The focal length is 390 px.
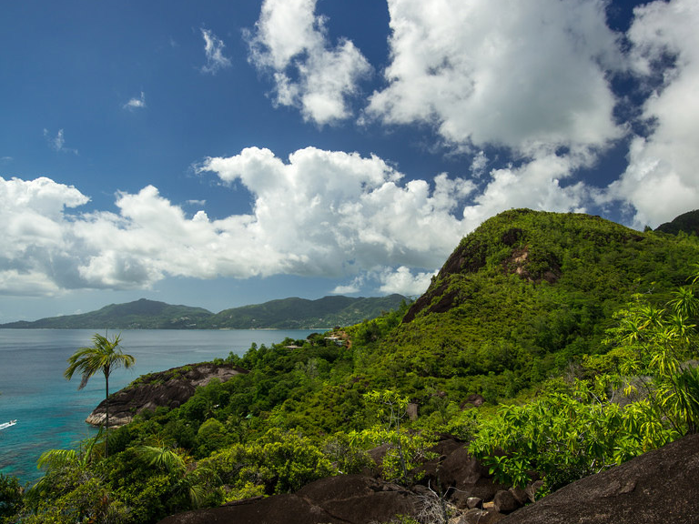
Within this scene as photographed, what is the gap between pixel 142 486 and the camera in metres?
13.2

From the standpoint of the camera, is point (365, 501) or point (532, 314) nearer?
point (365, 501)

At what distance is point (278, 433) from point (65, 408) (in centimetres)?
7027

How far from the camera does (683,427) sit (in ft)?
27.3

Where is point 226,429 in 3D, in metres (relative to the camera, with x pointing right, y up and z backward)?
(-13.72, -18.75, -43.30)

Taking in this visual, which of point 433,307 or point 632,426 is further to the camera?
point 433,307

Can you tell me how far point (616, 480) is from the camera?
20.8 ft

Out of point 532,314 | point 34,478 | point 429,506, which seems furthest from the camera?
point 532,314

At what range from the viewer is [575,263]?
73872mm

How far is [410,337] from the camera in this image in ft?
203

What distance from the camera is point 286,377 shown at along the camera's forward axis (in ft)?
218

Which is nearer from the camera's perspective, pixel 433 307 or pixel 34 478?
pixel 34 478

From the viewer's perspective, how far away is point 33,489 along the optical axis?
1295cm

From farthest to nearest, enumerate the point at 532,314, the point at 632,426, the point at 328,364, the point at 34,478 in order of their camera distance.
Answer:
1. the point at 328,364
2. the point at 532,314
3. the point at 34,478
4. the point at 632,426

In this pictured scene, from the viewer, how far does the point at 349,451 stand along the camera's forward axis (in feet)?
58.9

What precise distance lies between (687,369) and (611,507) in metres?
5.53

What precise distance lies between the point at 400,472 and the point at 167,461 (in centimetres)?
899

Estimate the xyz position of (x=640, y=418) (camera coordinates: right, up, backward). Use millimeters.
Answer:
(6349, -3442, -8744)

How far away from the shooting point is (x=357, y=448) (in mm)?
18704

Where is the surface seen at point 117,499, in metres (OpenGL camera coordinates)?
(-7.48, -7.71, -12.49)

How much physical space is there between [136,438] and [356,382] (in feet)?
79.8

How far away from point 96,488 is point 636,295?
17214 millimetres

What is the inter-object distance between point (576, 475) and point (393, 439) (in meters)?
6.10
